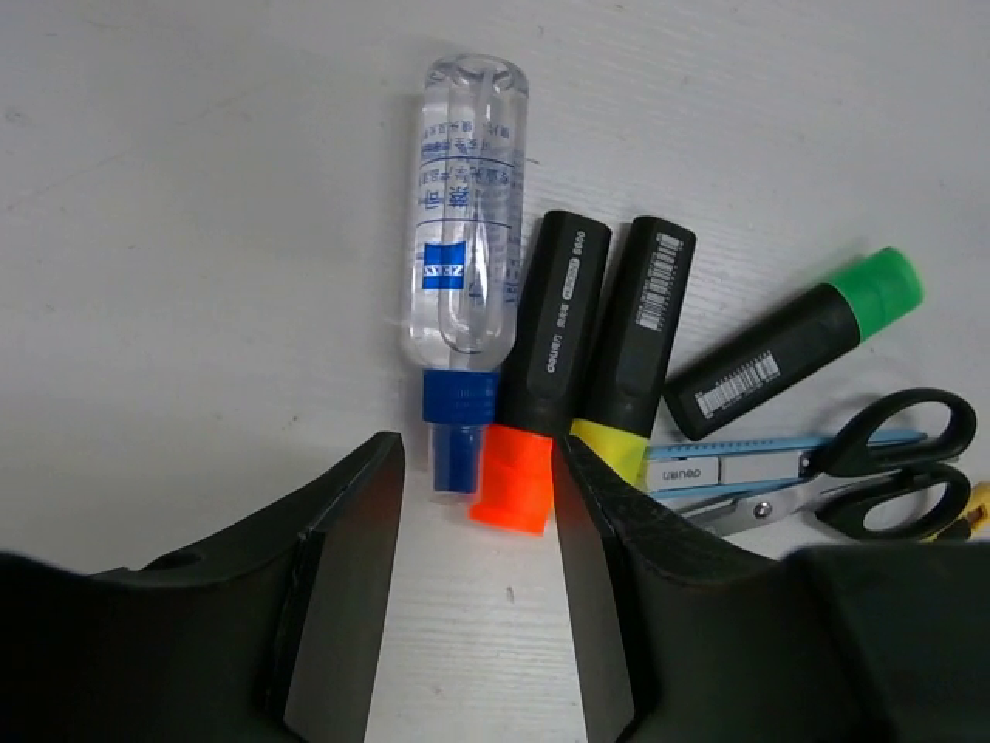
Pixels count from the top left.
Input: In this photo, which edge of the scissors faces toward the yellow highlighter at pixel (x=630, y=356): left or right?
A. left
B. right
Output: A
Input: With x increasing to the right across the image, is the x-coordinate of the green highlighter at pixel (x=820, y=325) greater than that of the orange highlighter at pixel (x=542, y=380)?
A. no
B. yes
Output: B
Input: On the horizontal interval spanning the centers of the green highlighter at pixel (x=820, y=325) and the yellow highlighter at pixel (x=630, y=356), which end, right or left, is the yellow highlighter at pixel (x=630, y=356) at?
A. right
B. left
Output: B
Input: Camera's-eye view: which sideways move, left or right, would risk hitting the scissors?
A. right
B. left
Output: A
